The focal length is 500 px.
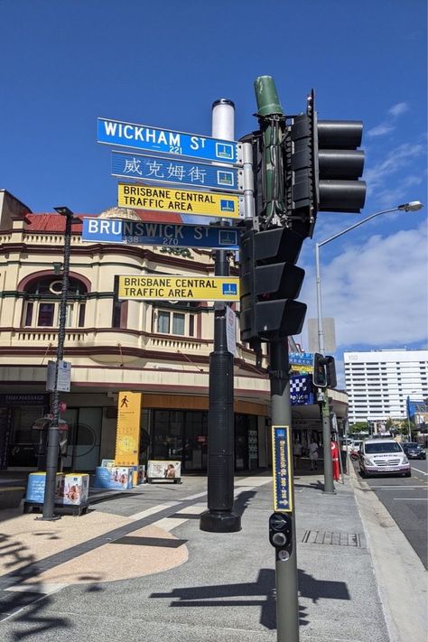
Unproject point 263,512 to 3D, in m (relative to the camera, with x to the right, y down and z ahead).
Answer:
(1.13, 4.41, 11.41)

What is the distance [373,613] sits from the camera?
16.3 ft

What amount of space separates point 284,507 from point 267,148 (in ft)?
9.90

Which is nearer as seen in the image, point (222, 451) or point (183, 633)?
point (183, 633)

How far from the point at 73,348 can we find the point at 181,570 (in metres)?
15.8

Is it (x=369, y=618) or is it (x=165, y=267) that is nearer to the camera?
(x=369, y=618)

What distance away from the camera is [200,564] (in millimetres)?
6715

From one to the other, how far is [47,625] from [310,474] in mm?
21197

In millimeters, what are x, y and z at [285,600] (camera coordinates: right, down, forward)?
(518, 2021, 3576)

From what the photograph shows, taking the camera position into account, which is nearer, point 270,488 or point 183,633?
point 183,633

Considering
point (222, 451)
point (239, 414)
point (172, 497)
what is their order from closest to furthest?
point (222, 451), point (172, 497), point (239, 414)

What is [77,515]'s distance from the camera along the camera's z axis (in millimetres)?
10586

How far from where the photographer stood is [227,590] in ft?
18.7

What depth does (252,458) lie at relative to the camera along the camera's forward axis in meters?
26.6

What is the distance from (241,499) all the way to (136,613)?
29.3ft

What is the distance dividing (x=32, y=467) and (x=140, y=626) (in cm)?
1997

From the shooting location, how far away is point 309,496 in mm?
14547

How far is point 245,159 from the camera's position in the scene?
16.1 ft

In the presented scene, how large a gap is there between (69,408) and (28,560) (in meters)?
16.6

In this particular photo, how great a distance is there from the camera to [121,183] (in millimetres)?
5336

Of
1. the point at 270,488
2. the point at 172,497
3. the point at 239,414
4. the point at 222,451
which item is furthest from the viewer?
the point at 239,414

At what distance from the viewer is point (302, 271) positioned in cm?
409

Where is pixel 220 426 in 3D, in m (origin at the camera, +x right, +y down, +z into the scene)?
(0.13, 2.03, 9.52)
